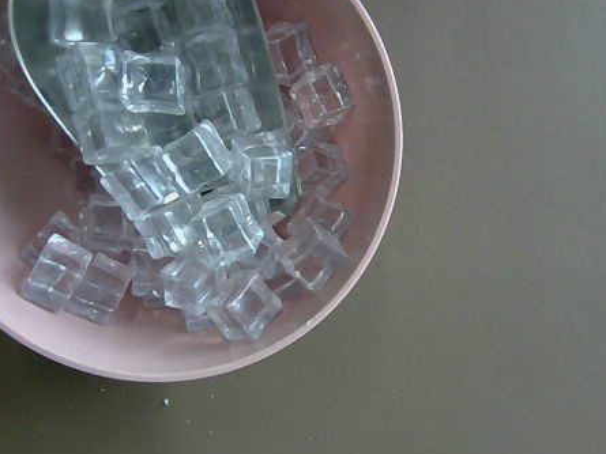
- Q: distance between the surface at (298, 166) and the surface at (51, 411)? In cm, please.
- Just about 19.4 centimetres.
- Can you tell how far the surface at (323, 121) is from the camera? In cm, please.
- The camera is 30.9 centimetres from the surface at (323, 121).
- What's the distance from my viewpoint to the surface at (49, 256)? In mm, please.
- It's 285 millimetres away.
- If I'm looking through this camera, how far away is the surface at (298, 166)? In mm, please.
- Maybe 308 millimetres.
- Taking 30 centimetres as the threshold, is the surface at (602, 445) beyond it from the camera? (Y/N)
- Y.
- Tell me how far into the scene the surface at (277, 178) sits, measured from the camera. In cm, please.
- That's 26.8 centimetres.
